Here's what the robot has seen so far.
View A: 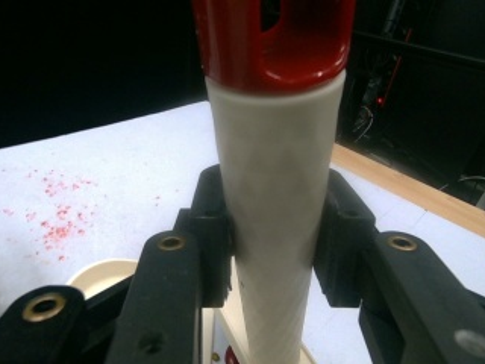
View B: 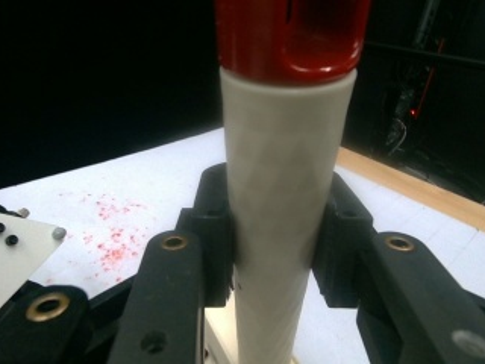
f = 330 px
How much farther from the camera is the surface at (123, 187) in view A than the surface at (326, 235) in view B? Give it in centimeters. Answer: 27.7 centimeters
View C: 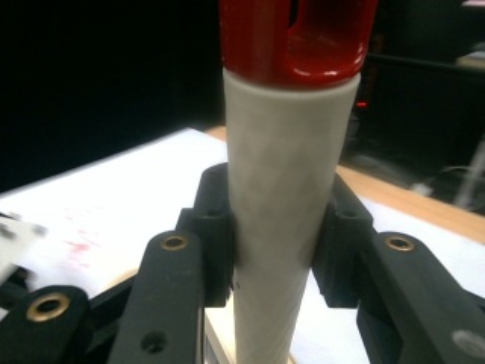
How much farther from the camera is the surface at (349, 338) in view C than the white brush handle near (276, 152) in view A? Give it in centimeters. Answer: 22.3 centimeters
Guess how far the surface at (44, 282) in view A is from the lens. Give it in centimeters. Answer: 24.6 centimeters
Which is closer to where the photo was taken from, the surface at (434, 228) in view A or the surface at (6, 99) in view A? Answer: the surface at (434, 228) in view A
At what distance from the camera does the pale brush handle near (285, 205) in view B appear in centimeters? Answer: 7.2 centimeters
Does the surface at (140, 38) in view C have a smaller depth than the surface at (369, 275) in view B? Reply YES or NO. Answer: NO
